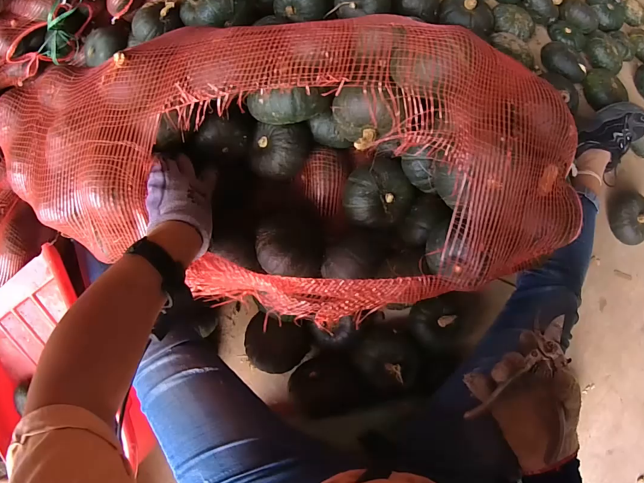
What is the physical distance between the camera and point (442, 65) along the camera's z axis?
0.352m

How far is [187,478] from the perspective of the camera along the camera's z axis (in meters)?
0.369

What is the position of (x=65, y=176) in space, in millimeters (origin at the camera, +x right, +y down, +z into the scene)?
(-306, -84, 358)

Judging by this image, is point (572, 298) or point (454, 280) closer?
point (454, 280)

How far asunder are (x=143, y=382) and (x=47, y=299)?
11.39 inches

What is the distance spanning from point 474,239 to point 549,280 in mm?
201

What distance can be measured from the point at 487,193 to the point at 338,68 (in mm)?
201

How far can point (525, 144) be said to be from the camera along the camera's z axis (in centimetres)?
34.5

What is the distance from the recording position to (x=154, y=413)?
41.2cm

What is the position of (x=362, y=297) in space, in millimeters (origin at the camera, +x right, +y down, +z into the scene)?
(47, 66, 433)

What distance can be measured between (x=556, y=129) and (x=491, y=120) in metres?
0.093

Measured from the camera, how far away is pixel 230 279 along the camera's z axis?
0.441 metres

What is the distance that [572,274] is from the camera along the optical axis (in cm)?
46.1

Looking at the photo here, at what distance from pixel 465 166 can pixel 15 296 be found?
0.752m

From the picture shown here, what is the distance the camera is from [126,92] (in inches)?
14.17

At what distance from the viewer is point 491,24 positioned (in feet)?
2.009

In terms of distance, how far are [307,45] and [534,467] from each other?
53.5 cm

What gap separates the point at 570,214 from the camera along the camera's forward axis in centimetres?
35.4

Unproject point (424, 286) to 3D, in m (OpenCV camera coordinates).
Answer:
(0.119, 0.051, 0.418)
